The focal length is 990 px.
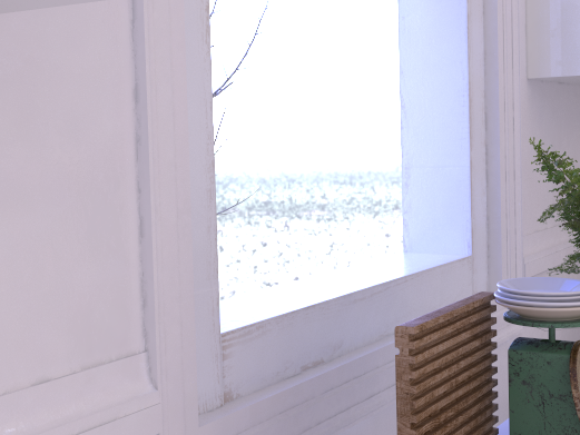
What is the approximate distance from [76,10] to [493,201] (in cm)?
148

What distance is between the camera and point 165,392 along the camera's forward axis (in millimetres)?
1312

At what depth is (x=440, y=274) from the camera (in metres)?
2.19

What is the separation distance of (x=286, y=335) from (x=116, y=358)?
0.46 m

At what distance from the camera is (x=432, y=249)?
2.41 m

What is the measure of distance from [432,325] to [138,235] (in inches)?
15.7

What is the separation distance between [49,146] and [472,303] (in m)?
0.64

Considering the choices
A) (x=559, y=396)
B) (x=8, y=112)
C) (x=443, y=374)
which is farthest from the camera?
(x=559, y=396)

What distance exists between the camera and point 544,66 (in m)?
2.54

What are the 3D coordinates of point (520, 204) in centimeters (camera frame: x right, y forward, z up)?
(58, 249, 3)

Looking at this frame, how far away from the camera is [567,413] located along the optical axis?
1420mm

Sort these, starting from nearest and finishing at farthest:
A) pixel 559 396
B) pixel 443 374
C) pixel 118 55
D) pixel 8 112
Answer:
1. pixel 8 112
2. pixel 118 55
3. pixel 443 374
4. pixel 559 396

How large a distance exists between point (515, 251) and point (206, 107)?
50.2 inches

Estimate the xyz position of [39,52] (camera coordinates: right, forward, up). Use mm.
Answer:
(-285, 1122, 187)

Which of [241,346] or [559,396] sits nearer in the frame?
[559,396]

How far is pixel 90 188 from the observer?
1.20 m

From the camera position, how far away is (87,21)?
1.19 m

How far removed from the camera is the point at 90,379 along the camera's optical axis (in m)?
1.20

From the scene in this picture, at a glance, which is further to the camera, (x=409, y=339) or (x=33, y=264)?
(x=409, y=339)

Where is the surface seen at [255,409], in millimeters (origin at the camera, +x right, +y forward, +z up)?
(-52, 1511, -293)

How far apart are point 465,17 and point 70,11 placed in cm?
135

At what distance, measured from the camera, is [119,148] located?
48.8 inches

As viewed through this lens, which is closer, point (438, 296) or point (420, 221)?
point (438, 296)
